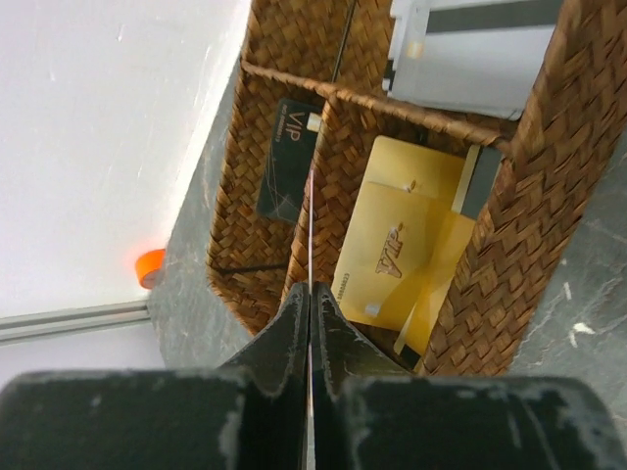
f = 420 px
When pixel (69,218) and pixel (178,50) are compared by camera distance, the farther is pixel (69,218).
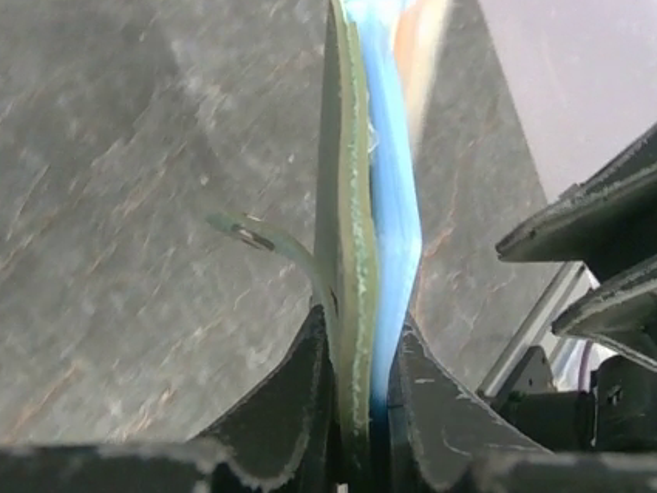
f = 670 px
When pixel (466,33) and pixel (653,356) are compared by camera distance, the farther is pixel (466,33).
